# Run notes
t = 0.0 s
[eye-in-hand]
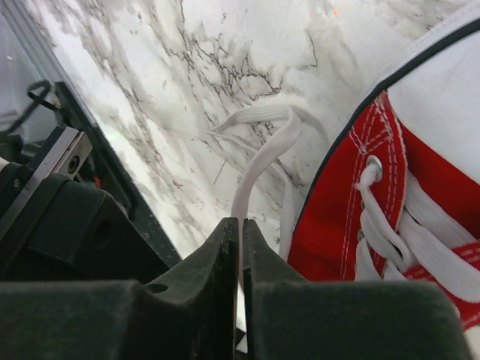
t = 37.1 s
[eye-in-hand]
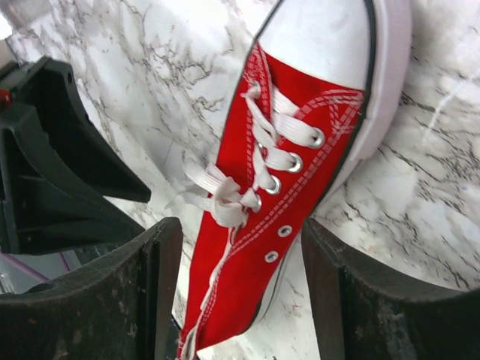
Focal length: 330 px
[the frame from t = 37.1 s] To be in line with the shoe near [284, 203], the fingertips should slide 2.2 cm to the right.
